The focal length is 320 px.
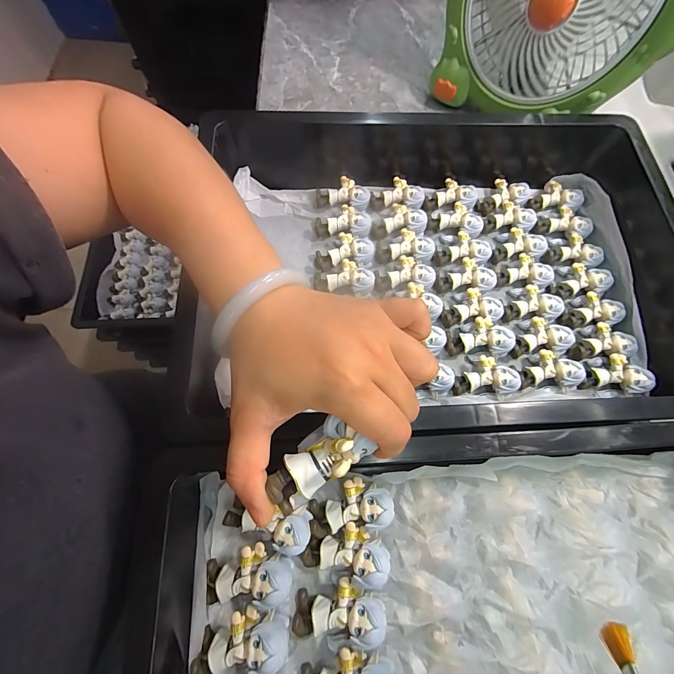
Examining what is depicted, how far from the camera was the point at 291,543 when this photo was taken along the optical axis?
0.226 metres

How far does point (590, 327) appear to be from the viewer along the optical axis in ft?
1.113

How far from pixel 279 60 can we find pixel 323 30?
0.310 feet

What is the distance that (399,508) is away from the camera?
0.262 meters

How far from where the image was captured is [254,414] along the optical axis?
149 mm

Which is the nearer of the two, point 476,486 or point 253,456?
point 253,456

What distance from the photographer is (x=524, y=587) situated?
24.3cm

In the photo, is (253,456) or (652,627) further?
(652,627)

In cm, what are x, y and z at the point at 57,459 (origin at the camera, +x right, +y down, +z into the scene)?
(-14.8, 6.5, 17.1)

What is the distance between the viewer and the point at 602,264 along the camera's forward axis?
34.7 cm

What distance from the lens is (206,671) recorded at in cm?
21.3

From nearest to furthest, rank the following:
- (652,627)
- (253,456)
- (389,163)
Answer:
(253,456) → (652,627) → (389,163)

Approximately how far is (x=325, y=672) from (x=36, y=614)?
0.582 ft

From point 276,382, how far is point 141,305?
0.740 m

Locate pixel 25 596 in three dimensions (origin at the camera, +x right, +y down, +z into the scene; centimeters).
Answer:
(-15.4, 12.8, 16.0)

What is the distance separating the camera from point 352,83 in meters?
0.468

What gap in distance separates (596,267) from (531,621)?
0.335 meters

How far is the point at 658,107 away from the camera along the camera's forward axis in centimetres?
47.9

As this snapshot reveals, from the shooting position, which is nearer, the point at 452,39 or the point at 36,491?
the point at 36,491

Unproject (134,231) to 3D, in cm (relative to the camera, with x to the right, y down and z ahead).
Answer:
(-50.6, -26.3, 80.6)

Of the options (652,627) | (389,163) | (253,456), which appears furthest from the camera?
(389,163)

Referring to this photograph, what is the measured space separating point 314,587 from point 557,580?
18.4cm

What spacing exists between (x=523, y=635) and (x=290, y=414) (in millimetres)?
251
